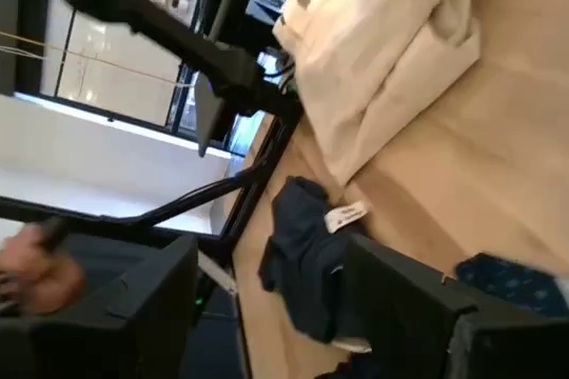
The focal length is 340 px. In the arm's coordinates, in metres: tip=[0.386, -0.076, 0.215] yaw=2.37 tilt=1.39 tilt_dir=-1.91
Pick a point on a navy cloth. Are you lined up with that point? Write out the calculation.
Navy cloth: at (301, 263)
Going straight down, the gripper lands: right of the image
Offset right in the image ≈ -0.226 m
Offset up in the image ≈ 0.156 m
Image right, in the arm's axes = (cos(yaw), sin(yaw)) = (cos(2.37), sin(2.37)) = (-0.717, 0.697)
Image up, in the arm's axes = (-sin(yaw), cos(yaw)) = (-0.697, -0.717)
Move = offset right × image right + offset up × image up = -0.226 × (-0.717, 0.697) + 0.156 × (-0.697, -0.717) = (0.053, -0.269) m
New position = tip + move = (0.386, -0.076) + (0.053, -0.269) = (0.439, -0.345) m
Length of the move = √(0.053² + (-0.269)²) = 0.274 m
Lined up (within 0.02 m)? 0.274 ≥ 0.02, so no
